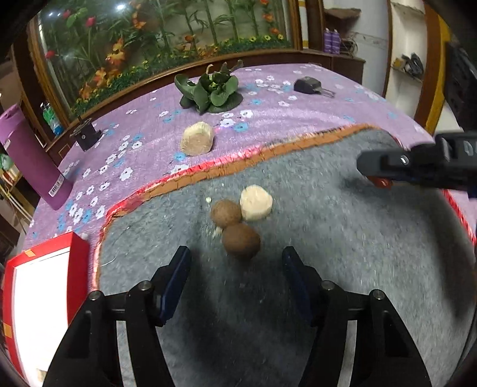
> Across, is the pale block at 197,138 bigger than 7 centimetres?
no
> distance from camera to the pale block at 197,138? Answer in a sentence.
Seen from the camera, the pale block at 197,138 lies at a depth of 196 millimetres.
